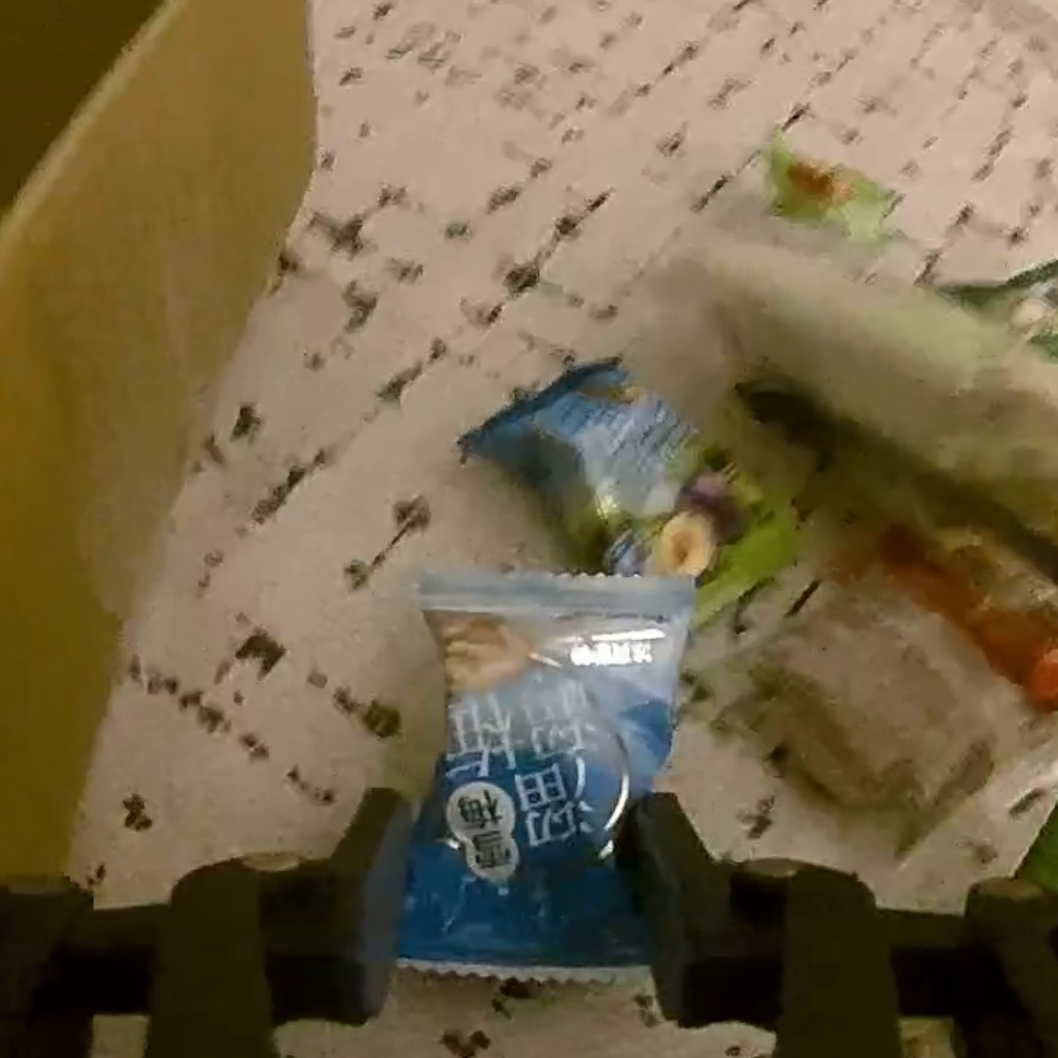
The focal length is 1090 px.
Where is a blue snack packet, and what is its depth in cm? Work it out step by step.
Location: (545, 769)
Endpoints: (438, 759), (656, 776)
Apparent size = sqrt((656 - 438)**2 + (776 - 759)**2) = 219 px
Real size ~ 3.2 cm
Distance from the camera = focal length * real size / apparent size = 1090 * 3.2 / 219 = 15.9 cm
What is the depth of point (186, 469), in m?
0.199
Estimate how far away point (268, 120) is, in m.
0.194
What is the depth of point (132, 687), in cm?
18.6
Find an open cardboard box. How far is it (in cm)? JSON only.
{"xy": [70, 285], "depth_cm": 12.3}
